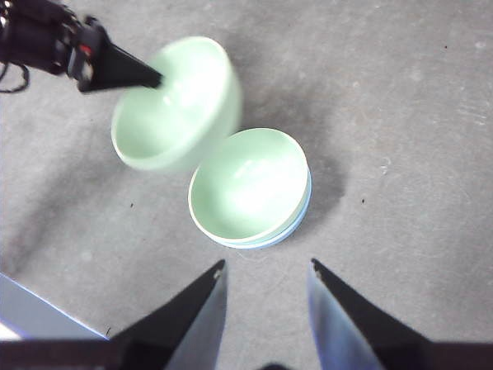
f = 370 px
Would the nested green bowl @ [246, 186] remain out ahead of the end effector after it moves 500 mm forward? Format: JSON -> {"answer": false}
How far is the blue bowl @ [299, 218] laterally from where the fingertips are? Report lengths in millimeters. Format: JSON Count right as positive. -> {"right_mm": 32}
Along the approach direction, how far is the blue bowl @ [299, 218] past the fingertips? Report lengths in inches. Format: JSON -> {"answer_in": 9.1}
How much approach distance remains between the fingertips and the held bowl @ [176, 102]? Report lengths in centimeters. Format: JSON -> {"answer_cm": 36.3}
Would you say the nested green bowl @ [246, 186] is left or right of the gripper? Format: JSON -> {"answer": "left"}
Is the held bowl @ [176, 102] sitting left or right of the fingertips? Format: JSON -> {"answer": "left"}
